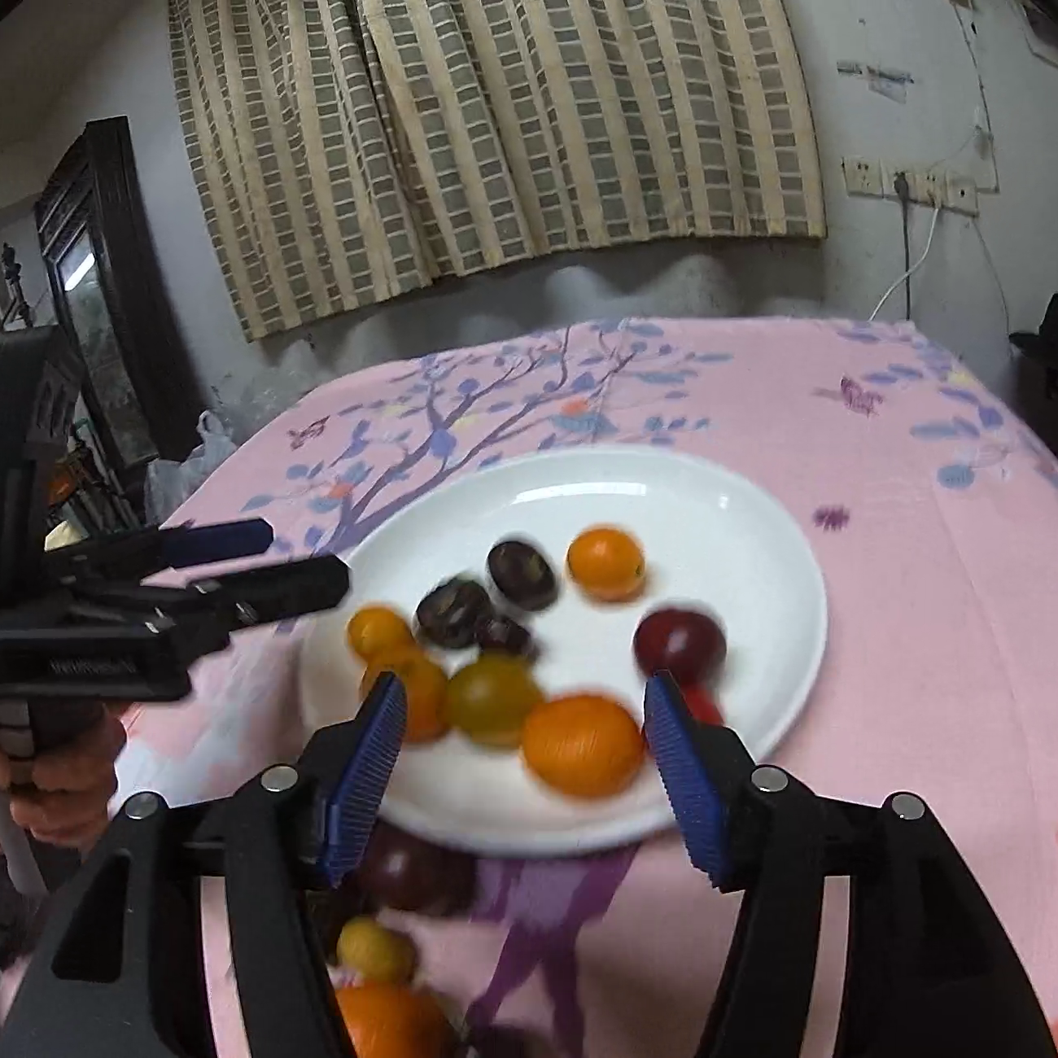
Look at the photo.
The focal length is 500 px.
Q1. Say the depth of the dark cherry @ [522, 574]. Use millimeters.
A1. 260mm

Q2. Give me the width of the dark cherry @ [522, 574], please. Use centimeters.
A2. 3.0cm

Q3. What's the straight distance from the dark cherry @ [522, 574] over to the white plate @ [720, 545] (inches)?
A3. 4.3in

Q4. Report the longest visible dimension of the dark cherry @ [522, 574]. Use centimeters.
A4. 4.2cm

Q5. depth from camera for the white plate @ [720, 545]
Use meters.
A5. 0.259m

